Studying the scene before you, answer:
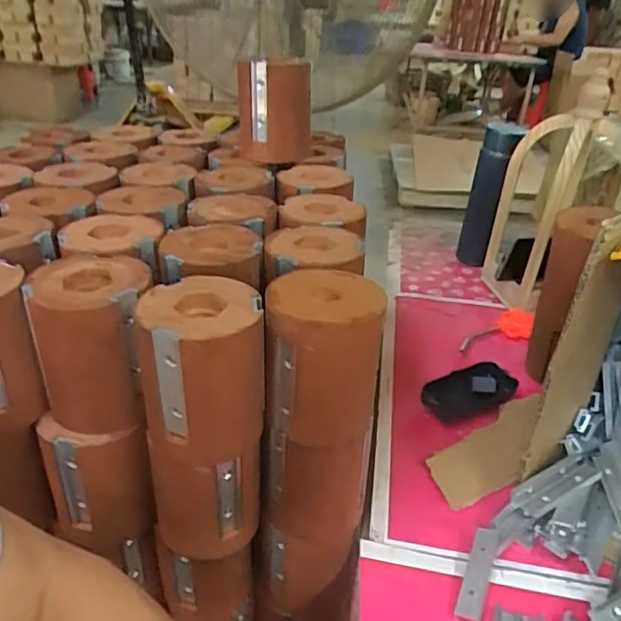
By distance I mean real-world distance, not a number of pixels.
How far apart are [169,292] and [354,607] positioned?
27.6 centimetres

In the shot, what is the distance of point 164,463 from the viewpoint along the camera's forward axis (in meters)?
0.385

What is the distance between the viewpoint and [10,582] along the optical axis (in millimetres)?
298

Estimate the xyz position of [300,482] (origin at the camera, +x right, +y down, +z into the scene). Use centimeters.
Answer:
(-0.7, 12.5, 41.3)

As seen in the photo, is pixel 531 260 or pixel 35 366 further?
pixel 531 260

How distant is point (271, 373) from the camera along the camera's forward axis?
14.93 inches

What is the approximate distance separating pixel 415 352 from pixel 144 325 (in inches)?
16.97

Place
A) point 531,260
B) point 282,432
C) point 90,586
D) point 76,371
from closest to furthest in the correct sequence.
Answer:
point 90,586 < point 76,371 < point 282,432 < point 531,260

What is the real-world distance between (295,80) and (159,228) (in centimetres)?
25.1

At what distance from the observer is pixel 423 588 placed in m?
0.441

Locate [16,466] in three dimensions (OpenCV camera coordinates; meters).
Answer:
(-0.210, 0.112, 0.405)

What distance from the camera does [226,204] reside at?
0.526m

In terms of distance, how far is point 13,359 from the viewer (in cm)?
37.0

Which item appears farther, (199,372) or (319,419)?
(319,419)

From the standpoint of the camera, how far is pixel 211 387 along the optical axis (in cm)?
34.3

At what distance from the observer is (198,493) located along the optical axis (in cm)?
38.4

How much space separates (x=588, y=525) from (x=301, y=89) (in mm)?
508

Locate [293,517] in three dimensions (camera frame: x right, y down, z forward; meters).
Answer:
(-0.013, 0.159, 0.436)

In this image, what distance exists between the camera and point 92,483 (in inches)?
15.96

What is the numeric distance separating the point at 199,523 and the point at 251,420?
9.2 centimetres

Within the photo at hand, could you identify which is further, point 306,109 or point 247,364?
point 306,109

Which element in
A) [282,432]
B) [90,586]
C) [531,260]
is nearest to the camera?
[90,586]

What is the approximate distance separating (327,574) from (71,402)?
0.789ft
